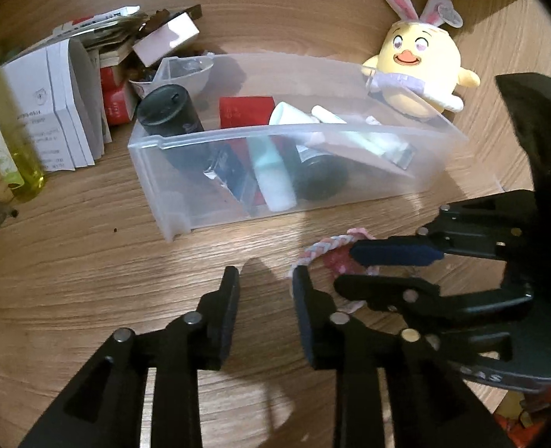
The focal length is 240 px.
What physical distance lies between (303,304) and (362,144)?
0.318ft

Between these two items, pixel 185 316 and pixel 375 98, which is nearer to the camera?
pixel 185 316

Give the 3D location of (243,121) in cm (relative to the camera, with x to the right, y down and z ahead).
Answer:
(-2.8, -9.1, 19.7)

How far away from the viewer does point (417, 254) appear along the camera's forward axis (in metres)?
0.120

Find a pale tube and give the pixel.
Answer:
(273,180)

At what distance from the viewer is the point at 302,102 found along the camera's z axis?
25.8 centimetres

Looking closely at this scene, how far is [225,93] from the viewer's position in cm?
22.3

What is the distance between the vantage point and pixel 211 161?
0.108 meters

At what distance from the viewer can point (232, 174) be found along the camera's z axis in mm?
121

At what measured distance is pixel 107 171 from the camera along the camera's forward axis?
7.05 inches

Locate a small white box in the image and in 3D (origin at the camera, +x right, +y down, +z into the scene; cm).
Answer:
(167,39), at (-11.6, -19.8, 17.9)

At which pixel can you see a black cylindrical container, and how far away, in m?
(169, 109), 0.085 m

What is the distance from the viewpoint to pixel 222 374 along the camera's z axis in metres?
0.104

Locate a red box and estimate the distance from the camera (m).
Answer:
(244,111), 0.203 m

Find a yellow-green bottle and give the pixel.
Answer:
[9, 134]

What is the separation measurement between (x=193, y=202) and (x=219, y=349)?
86 mm

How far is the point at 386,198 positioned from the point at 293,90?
6.23 inches

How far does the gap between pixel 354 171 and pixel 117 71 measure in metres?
0.248

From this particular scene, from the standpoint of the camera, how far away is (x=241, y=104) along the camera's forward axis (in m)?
0.207

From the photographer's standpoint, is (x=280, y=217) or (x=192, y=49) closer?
(x=280, y=217)

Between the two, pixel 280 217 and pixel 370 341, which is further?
pixel 280 217

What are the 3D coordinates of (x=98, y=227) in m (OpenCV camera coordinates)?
(-0.135, 0.005, 0.144)
